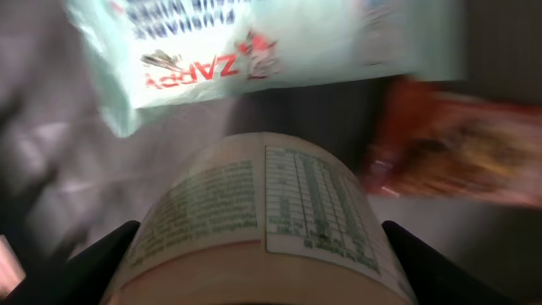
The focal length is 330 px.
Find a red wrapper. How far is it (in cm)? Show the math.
Location: (464, 147)
Opposite edges: (467, 196), (474, 99)
Size in pixels = √((474 − 467)² + (196 − 99)²) = 97 px
Actual size ≈ 4.1 cm
Distance = focal length × actual size / size in pixels = 330 × 4.1 / 97 = 13.9 cm
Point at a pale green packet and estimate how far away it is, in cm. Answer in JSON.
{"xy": [211, 22], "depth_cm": 10.3}
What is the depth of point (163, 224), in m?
0.071
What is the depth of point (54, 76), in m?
0.136
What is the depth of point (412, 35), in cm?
10.9
